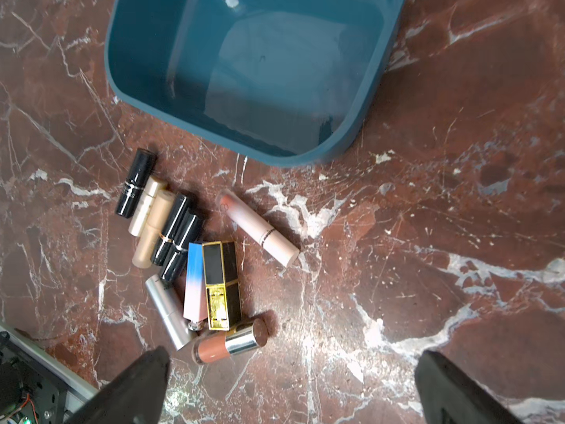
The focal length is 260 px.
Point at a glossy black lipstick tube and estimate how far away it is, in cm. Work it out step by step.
Location: (143, 164)
Edges: (122, 216), (148, 150)
Apparent size = sqrt((148 - 122)^2 + (216 - 150)^2) = 71 px
True size ≈ 7.7 cm
Distance = focal length * true size / apparent size = 260 * 7.7 / 71 = 28.2 cm
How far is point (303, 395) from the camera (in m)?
0.231
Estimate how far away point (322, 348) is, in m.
0.225
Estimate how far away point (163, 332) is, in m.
0.297
